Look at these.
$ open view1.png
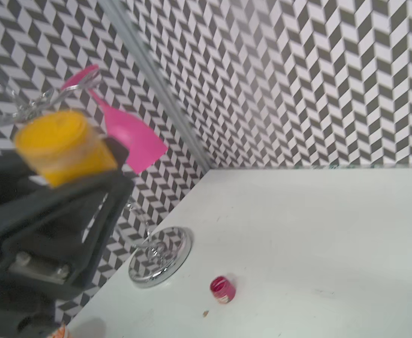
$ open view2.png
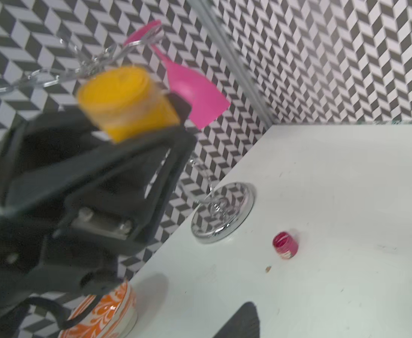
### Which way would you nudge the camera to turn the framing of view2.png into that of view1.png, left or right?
Right.

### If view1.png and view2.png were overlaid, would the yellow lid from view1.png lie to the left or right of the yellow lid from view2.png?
Left.

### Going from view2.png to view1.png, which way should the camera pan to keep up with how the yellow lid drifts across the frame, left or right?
Left.

